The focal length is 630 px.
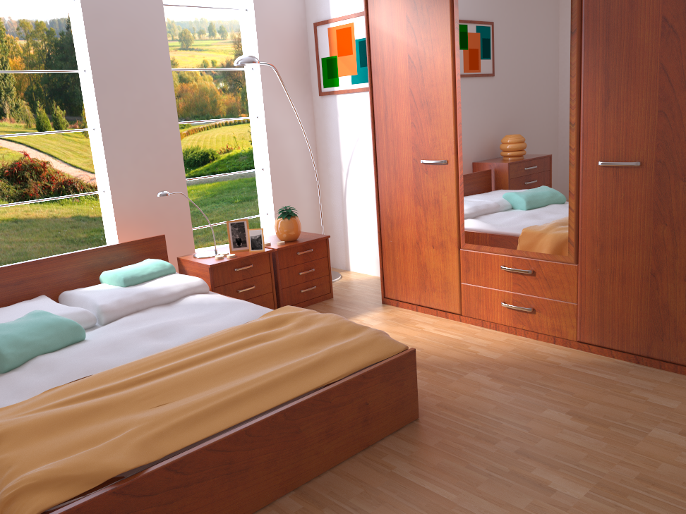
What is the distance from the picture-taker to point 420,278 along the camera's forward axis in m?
3.70

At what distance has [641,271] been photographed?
2730 millimetres

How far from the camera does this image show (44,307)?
3060mm

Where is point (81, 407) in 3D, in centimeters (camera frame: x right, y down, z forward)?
(-84, 48, 201)

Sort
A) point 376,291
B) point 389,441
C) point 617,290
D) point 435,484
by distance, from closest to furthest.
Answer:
point 435,484
point 389,441
point 617,290
point 376,291

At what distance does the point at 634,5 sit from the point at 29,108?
4754 mm

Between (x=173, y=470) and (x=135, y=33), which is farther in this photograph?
(x=135, y=33)

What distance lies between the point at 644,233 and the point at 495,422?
3.48 ft

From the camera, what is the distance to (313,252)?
4.03 meters

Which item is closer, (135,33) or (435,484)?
(435,484)

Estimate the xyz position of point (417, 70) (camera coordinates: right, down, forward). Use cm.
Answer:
(40, -101, 340)

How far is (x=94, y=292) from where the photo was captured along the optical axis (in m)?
3.24

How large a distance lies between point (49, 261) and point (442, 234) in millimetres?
2138

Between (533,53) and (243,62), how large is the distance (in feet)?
5.84

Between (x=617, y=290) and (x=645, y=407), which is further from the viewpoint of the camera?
(x=617, y=290)

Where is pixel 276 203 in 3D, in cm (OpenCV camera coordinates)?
(-49, -40, 464)

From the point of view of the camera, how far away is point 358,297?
164 inches

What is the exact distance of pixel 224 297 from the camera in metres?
3.22

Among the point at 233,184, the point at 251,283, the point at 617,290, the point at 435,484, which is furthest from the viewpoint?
the point at 233,184

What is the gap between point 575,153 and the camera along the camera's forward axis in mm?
2841

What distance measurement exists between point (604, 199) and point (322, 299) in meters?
1.94

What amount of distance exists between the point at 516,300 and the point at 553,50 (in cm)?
124

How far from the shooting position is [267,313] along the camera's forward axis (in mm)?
2855
